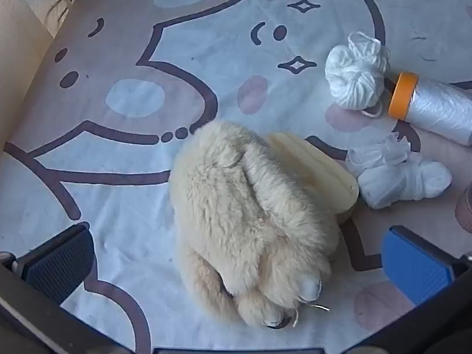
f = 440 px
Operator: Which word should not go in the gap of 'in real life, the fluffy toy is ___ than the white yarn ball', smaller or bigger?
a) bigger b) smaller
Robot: b) smaller
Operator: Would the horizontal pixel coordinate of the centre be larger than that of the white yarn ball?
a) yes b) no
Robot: b) no
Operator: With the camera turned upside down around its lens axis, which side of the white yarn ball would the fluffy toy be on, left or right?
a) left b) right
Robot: b) right
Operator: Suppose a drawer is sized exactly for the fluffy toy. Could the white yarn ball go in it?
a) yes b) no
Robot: a) yes
